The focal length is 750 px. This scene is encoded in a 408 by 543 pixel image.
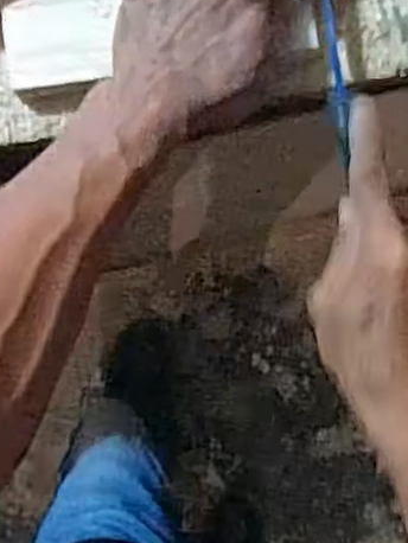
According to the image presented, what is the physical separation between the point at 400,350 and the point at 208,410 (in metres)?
0.940

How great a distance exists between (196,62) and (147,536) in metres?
0.416

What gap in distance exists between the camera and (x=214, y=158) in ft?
4.033

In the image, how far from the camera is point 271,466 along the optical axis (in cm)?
125.4

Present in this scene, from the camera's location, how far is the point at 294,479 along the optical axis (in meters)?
1.244

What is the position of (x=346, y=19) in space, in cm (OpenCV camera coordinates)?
(8.6, -15.2, 43.4)

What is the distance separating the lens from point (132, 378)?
4.175 ft

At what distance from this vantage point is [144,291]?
1.253 meters

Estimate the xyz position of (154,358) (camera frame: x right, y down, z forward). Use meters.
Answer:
(-0.079, 0.142, 1.274)

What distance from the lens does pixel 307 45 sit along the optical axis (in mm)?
412

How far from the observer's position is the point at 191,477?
1.266 meters

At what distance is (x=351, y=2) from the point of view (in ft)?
1.422

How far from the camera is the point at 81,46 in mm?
406

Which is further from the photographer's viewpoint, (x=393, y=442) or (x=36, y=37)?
(x=36, y=37)

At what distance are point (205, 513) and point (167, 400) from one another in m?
0.190

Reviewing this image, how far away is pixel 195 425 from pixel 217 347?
0.423 ft

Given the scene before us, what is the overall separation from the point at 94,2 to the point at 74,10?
0.46 inches

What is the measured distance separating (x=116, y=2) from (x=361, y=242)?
0.615ft

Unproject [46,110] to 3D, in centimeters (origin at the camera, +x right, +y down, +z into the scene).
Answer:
(-8.9, -9.2, 42.9)
